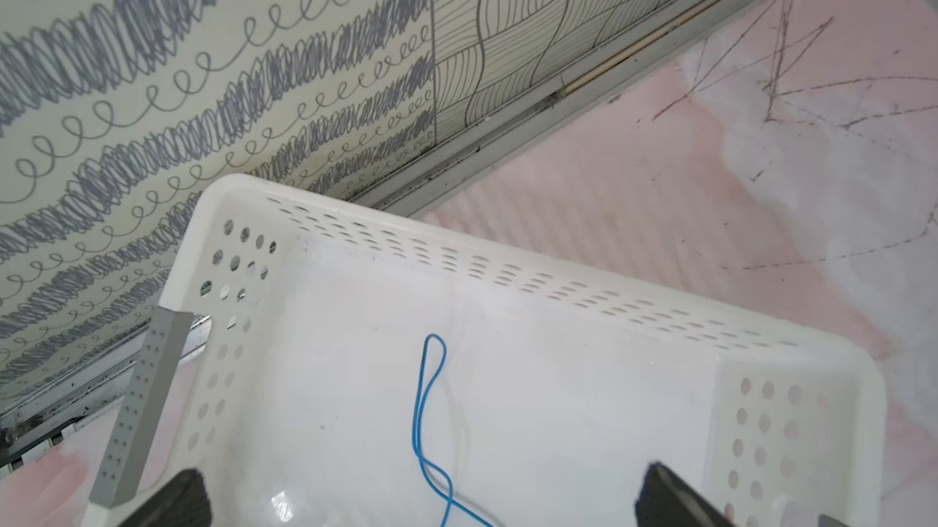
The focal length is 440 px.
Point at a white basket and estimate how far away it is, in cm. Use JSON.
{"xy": [603, 373], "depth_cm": 24.8}
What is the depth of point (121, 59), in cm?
13.9
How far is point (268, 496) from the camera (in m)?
0.250
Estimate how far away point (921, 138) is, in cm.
26.5
